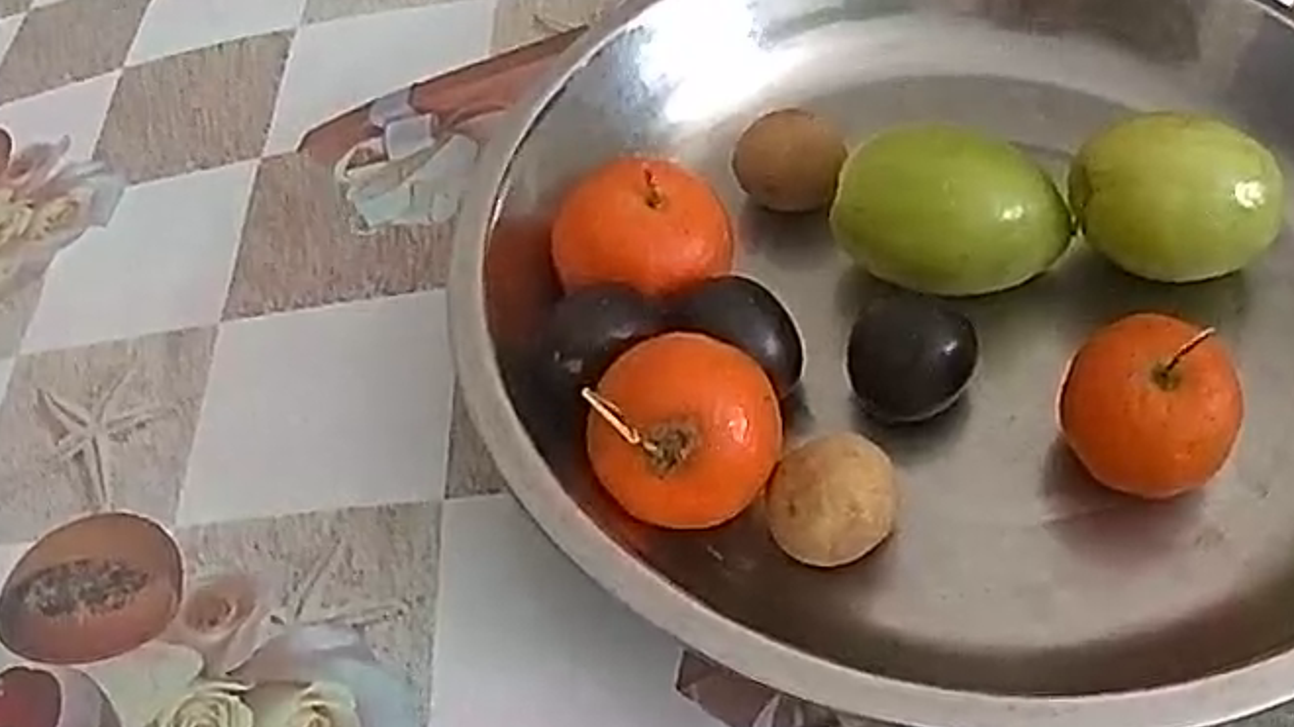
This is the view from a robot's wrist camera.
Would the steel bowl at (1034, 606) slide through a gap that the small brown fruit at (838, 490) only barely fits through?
no

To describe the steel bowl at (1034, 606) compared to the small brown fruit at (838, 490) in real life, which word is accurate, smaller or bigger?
bigger

